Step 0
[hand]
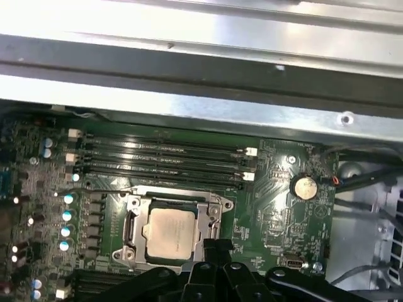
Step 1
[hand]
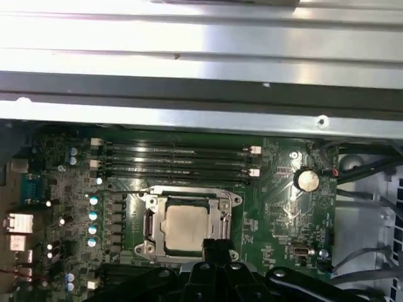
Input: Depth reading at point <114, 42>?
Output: 257 millimeters
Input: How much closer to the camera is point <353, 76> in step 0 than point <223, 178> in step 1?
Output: 172 millimeters
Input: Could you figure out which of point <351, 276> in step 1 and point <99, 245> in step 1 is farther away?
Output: point <99, 245> in step 1
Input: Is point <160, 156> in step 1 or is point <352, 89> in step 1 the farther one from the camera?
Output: point <160, 156> in step 1
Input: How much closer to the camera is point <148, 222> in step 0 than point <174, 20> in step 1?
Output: 35 millimeters
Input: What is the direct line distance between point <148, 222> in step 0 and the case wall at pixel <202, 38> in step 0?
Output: 176 millimeters
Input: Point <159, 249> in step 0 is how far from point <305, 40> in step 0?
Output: 232 millimeters
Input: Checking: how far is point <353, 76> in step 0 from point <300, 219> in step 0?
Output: 181 millimeters
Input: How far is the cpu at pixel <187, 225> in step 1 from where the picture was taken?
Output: 240 millimeters
